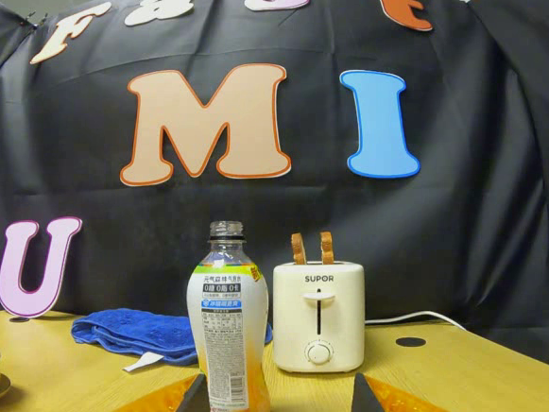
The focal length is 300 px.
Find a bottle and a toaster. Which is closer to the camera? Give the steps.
Bottle: at (229, 287), depth ≈ 20.9 cm
Toaster: at (317, 287), depth ≈ 38.6 cm
Comparison: 20.9 < 38.6
Closer to the camera: bottle
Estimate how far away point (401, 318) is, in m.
0.60
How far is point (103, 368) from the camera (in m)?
0.36
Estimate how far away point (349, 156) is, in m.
0.60
